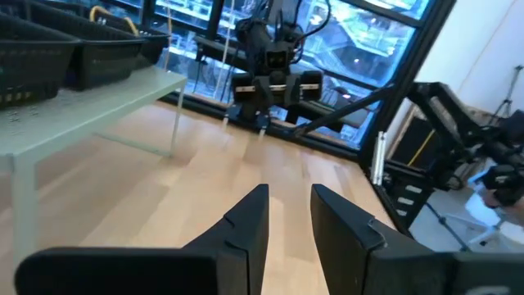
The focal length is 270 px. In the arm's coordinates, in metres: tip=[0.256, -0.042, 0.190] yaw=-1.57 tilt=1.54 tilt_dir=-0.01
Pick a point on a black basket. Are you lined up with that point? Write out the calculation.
Black basket: pixel (37, 48)
Going straight down, the gripper lands: below the image
Error right in the image: about -0.182 m
Error up in the image: about 0.105 m
Image right, in the arm's axes = (cos(yaw), sin(yaw)) = (cos(-1.57), sin(-1.57)) = (0.001, -1.000)
Image up, in the arm's axes = (-sin(yaw), cos(yaw)) = (1.000, 0.001)
Move = error right * image right + error up * image up = -0.182 * (0.001, -1.000) + 0.105 * (1.000, 0.001) = (0.105, 0.182) m
Target = tip + move = (0.256, -0.042) + (0.105, 0.182) = (0.361, 0.140) m
Distance to move = sqrt(0.105^2 + 0.182^2) = 0.210 m
Lined up (within 0.02 m)? 0.210 >= 0.02, so no
